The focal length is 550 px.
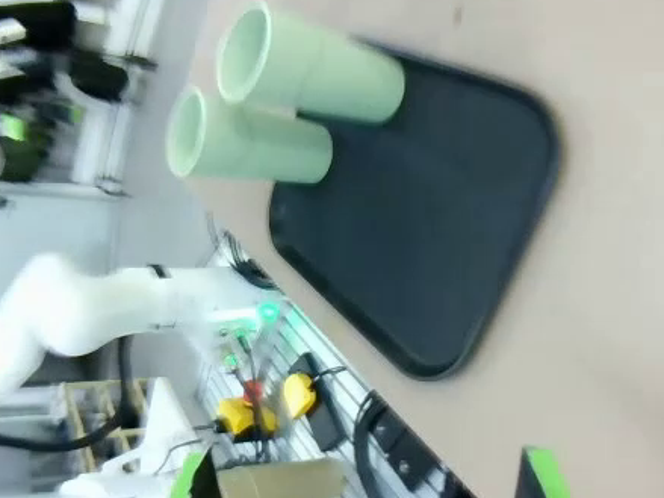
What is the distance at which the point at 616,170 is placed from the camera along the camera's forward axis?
1.124 feet

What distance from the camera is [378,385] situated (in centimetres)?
51.8

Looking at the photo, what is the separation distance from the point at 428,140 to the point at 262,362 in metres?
0.60

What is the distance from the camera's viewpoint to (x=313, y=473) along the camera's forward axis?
75.9 cm

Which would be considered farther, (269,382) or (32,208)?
(32,208)

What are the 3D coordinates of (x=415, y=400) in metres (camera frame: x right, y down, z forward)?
(0.075, 0.136, 0.478)

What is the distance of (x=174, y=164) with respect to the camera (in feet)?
1.77

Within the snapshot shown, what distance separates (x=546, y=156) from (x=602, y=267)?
9.3 centimetres

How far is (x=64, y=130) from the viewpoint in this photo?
3.84m

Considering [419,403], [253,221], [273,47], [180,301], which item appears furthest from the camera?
[180,301]

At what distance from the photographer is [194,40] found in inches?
126.36

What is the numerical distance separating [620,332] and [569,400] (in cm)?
6.4

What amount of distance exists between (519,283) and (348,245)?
0.21m

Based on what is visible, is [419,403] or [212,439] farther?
[212,439]

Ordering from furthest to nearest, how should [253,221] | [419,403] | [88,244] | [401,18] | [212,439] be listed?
[88,244]
[212,439]
[253,221]
[401,18]
[419,403]

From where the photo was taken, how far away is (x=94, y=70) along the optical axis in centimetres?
358.6

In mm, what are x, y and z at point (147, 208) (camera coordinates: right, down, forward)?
(-1272, -300, 3657)

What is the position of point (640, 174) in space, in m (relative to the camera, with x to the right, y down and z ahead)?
(0.206, -0.055, 0.328)

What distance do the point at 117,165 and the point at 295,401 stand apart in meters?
3.90

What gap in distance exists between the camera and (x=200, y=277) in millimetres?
923

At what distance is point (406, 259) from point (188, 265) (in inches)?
107.03

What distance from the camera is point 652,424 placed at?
1.001 ft

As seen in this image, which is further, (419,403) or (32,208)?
(32,208)
